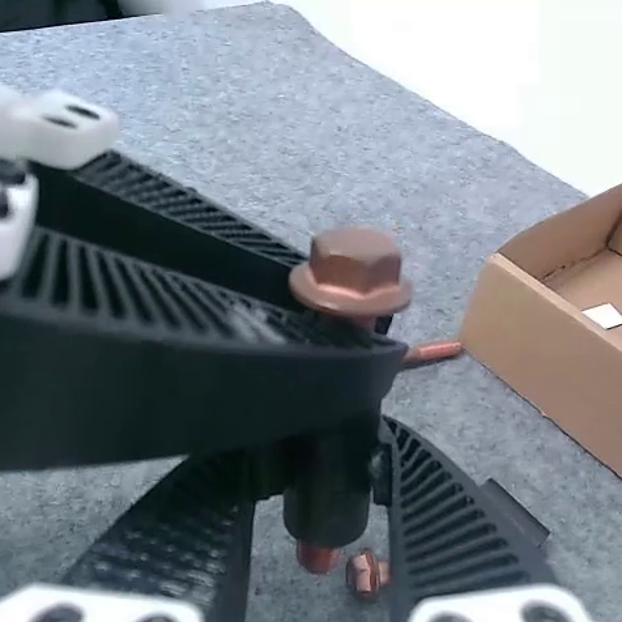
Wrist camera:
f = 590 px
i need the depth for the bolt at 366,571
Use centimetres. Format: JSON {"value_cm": 23.4}
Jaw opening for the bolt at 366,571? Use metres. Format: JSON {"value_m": 0.017}
